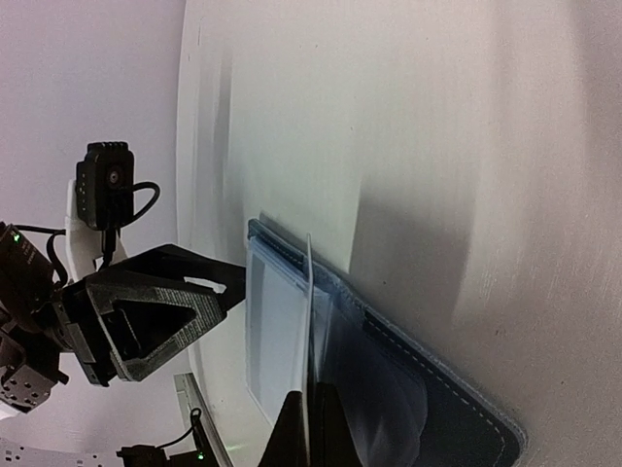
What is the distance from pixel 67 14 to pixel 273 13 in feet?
1.613

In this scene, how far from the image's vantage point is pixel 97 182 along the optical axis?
0.173 m

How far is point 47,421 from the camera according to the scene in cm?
46.9

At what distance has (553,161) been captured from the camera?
0.156 ft

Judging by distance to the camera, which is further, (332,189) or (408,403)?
(332,189)

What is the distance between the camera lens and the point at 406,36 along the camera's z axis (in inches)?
2.93

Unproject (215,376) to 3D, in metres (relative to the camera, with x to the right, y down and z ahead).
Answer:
(-0.102, 0.162, 0.350)

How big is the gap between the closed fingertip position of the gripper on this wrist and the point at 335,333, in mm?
28

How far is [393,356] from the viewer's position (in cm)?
8.8

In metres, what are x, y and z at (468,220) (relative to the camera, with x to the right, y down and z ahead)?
(0.036, -0.003, 0.066)

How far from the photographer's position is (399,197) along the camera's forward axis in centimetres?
8.5

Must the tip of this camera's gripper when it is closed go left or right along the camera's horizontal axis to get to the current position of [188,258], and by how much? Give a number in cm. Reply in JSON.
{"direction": "left", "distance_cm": 7.2}

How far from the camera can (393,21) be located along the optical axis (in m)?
0.077

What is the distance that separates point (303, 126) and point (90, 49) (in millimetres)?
501

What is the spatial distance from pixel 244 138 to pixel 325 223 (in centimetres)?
9.7

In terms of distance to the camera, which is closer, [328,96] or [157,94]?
[328,96]

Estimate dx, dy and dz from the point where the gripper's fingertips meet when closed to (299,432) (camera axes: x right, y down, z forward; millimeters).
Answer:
(0, -5, -24)

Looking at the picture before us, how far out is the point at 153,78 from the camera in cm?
45.6

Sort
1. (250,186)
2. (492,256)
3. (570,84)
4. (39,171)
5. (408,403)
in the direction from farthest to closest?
(39,171), (250,186), (408,403), (492,256), (570,84)

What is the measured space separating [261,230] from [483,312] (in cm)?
12.2

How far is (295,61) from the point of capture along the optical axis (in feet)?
0.418

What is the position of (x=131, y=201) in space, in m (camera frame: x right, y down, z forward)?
(-0.114, -0.021, 0.200)

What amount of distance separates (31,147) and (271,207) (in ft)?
1.587

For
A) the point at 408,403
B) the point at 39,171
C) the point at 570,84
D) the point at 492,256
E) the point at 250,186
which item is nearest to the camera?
the point at 570,84

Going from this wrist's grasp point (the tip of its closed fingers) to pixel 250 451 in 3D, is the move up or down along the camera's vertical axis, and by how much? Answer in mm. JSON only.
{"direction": "down", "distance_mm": 145}

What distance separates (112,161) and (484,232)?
0.203 metres

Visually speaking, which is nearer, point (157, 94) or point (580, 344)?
point (580, 344)
